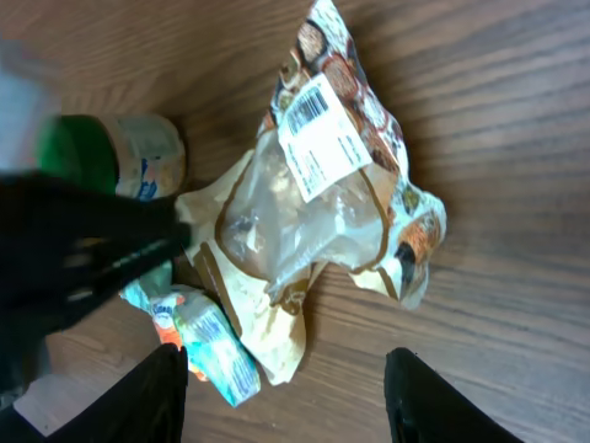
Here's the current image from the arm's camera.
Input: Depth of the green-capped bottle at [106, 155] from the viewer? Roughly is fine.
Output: About 25 centimetres from the camera.
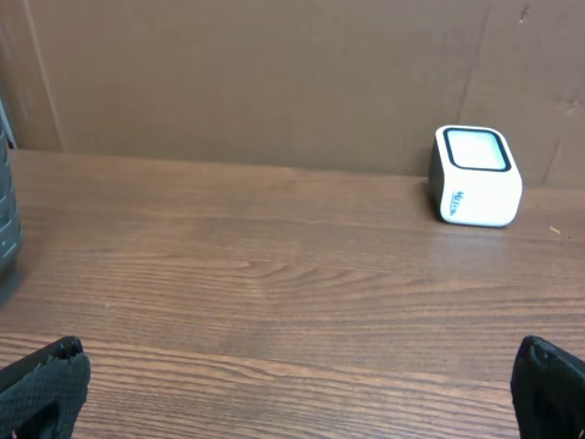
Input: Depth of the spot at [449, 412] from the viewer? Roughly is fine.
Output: About 27 centimetres from the camera.
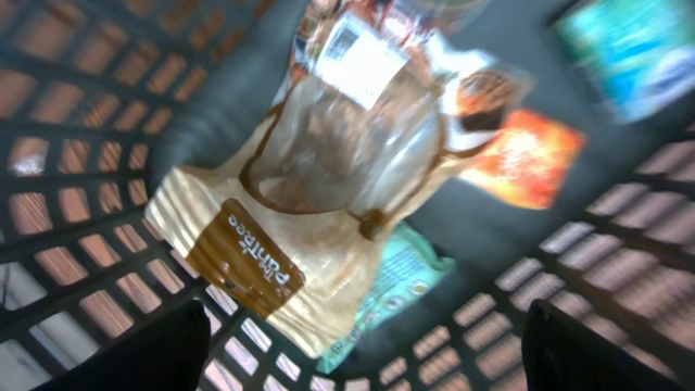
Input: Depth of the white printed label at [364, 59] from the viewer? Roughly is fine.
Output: About 21 centimetres from the camera.
